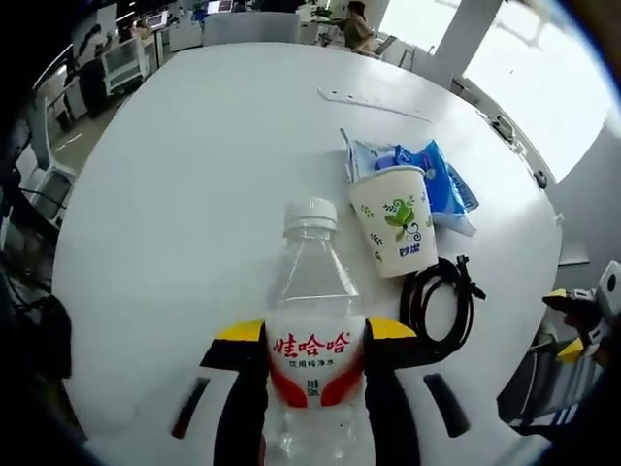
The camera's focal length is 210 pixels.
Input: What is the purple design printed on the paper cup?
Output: The design is green, not purple.
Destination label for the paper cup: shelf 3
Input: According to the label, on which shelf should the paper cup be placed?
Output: The paper cup should be placed on shelf 3.
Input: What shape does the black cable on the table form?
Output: The black cable is coiled into a rounded loop.
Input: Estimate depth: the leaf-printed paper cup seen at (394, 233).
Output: 14.6 centimeters
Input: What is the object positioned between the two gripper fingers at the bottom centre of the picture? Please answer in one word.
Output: Bottle
